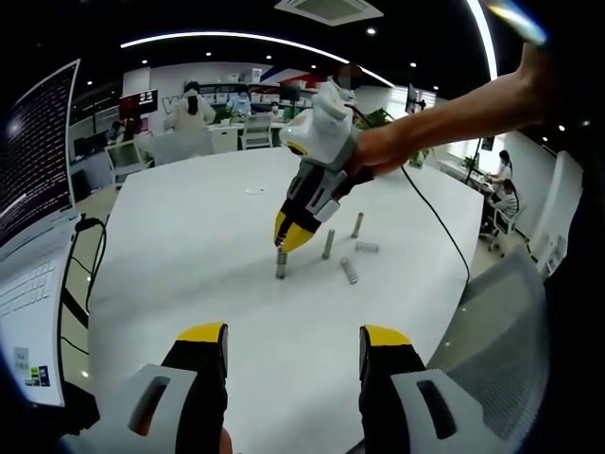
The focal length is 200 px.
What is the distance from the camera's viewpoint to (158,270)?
293mm

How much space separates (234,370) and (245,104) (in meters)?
4.76

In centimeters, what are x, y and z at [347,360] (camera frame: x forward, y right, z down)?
(20.9, 6.2, 15.6)

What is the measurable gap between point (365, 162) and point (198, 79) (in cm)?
602.0

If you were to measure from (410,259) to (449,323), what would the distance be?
0.17 metres

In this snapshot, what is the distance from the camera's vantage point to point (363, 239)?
429 mm

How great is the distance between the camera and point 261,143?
2934mm

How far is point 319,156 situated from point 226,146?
2937 millimetres

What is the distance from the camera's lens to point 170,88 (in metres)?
3.41

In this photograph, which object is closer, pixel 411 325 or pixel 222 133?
pixel 411 325

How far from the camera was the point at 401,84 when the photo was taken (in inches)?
169.16

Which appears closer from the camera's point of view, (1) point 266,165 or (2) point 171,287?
(2) point 171,287

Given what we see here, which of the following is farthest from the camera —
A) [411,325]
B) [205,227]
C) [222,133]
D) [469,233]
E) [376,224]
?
[222,133]

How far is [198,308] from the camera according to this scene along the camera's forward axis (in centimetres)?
24.9

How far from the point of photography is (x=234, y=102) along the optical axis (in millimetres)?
3543

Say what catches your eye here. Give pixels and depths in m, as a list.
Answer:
- spring [281, 258]: 0.292 m

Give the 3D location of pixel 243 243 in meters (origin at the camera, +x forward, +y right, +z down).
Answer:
(0.381, -0.106, 0.015)

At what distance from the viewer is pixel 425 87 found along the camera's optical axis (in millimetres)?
3763
